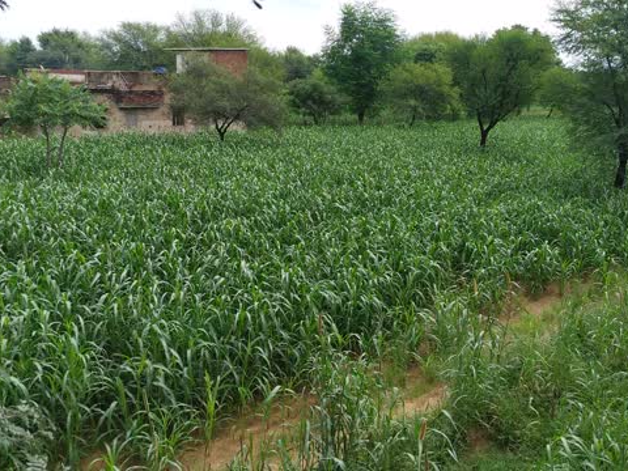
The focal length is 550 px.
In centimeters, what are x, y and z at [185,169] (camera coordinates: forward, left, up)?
(1277, 299, 153)

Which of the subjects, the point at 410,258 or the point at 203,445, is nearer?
the point at 203,445

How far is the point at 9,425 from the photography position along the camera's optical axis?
7.65 ft

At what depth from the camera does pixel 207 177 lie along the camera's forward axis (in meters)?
11.8

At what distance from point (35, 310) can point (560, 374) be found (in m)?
4.74

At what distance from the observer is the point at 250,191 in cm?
1022

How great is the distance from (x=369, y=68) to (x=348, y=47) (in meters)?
1.87

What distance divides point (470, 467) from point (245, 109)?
1655 centimetres

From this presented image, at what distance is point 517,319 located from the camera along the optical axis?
6.65 metres

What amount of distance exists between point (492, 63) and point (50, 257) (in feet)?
53.5

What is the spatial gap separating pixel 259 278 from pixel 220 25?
2103 inches

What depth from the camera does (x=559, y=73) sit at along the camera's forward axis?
13123 millimetres

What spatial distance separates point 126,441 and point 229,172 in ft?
29.7

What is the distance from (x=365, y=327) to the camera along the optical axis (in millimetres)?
5966

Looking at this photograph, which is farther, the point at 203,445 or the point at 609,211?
the point at 609,211

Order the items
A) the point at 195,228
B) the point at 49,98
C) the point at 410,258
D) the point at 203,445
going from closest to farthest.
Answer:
the point at 203,445 < the point at 410,258 < the point at 195,228 < the point at 49,98

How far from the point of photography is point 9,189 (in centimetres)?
1014

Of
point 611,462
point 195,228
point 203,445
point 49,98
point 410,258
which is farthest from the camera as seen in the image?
point 49,98

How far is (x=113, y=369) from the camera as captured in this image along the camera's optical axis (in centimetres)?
461

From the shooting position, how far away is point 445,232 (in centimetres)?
821

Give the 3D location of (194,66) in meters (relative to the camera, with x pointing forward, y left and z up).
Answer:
(20.10, 4.37, 6.20)

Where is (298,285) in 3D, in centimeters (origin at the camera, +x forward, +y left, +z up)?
(607, 16, -56)

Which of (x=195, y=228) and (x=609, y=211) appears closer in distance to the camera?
(x=195, y=228)
